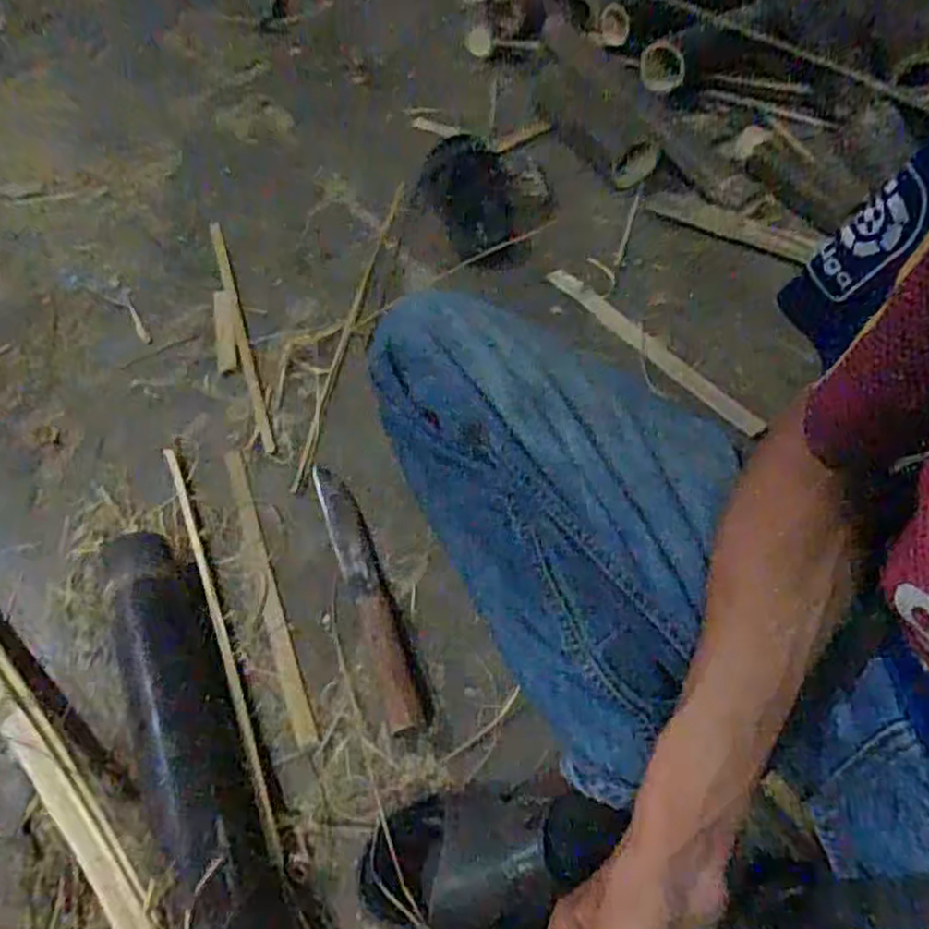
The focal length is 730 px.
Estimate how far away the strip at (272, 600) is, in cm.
74.0
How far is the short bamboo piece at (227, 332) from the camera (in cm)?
92.1
